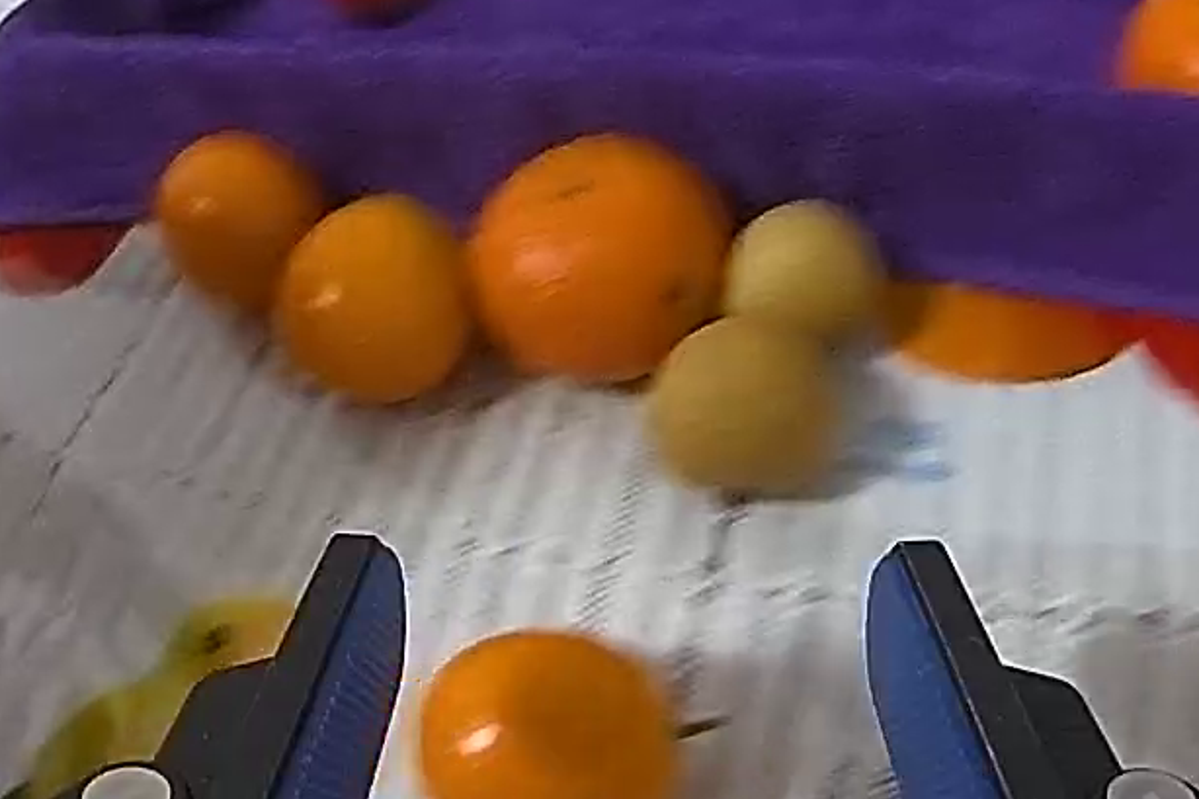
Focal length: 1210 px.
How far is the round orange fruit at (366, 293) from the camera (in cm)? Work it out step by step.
True span ≈ 3.4 cm
Edge pixels: (353, 203), (384, 405)
Span in the image = √((384 - 353)² + (405 - 203)²) = 204 px
Depth = focal length · true span / span in the image = 1210 · 3.4 / 204 = 20.2 cm
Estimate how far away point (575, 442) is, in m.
0.192
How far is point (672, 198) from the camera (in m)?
0.187
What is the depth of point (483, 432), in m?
0.197
